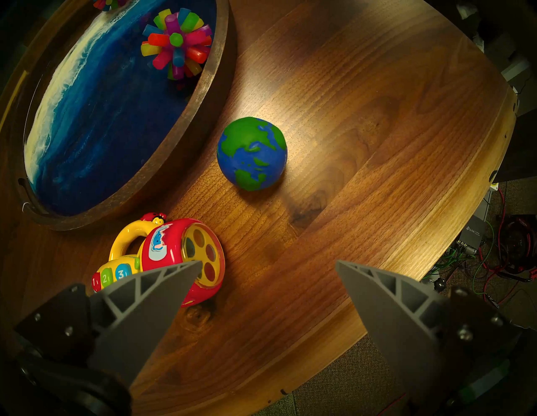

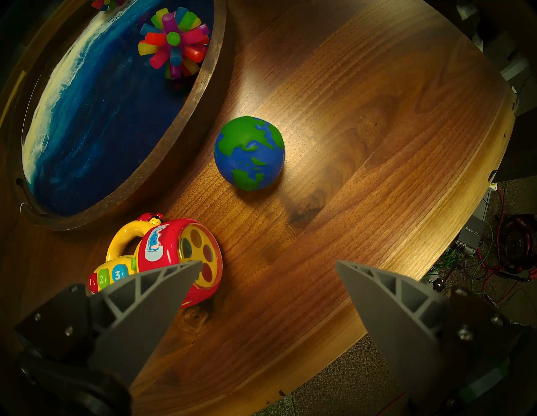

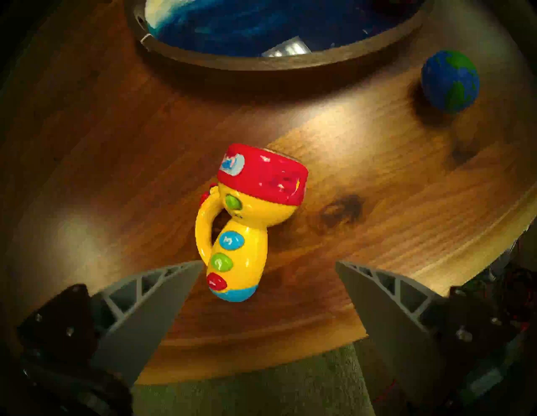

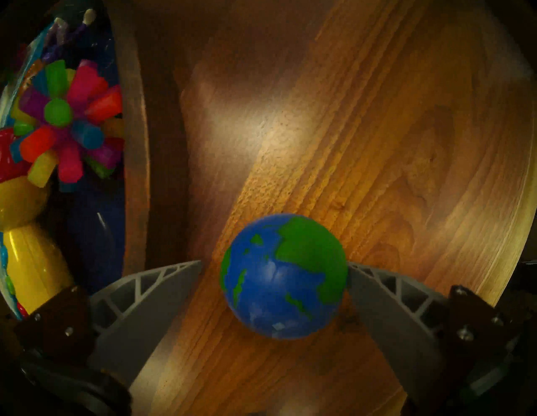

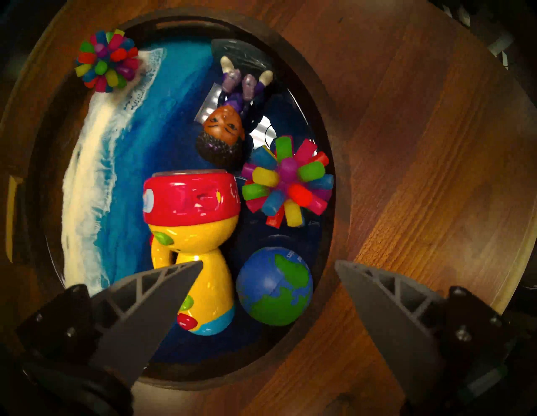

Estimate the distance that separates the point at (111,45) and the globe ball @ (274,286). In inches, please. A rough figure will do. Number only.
11
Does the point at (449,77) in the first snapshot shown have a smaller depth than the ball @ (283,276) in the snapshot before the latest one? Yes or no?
no
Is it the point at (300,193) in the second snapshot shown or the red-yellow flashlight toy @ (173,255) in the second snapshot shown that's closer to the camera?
red-yellow flashlight toy @ (173,255) in the second snapshot shown
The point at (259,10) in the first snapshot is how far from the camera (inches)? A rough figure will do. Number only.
9
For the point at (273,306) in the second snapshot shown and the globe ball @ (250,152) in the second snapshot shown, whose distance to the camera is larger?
point at (273,306) in the second snapshot shown
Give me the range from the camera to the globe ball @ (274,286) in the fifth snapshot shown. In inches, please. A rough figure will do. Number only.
6
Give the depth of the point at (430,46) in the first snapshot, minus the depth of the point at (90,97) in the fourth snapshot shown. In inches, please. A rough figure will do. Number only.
5
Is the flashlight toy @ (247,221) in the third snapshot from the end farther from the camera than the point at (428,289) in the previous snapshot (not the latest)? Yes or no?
yes
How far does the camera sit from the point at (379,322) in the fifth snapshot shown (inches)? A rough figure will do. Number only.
3
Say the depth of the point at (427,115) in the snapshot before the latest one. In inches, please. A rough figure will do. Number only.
5
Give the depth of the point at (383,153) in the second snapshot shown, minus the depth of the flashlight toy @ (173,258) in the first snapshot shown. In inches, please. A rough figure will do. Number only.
2
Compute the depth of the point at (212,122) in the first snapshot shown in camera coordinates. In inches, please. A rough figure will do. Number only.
8
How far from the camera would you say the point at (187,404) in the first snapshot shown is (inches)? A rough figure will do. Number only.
9
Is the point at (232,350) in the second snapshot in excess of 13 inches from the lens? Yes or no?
no
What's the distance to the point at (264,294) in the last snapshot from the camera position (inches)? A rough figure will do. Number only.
6
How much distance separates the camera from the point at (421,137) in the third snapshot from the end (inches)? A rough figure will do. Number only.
8
